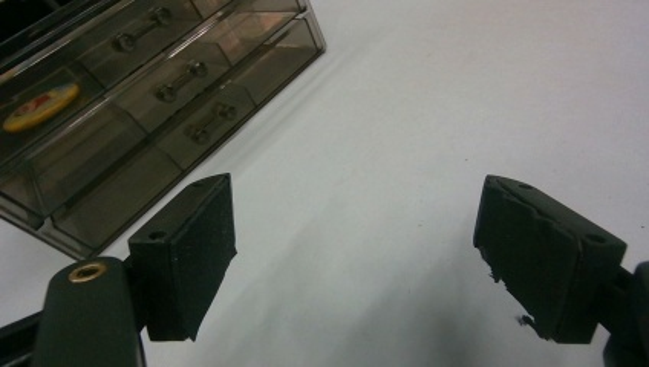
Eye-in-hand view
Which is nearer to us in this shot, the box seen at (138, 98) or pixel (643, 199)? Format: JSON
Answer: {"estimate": "pixel (643, 199)"}
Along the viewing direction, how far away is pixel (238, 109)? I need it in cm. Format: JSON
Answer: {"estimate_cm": 23.9}
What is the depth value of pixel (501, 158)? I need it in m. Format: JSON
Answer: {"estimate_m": 0.153}
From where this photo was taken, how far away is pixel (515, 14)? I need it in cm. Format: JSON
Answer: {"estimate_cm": 22.1}
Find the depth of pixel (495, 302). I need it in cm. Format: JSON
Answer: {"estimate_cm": 11.6}
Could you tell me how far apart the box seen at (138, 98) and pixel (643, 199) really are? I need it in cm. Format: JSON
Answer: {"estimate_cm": 24.4}
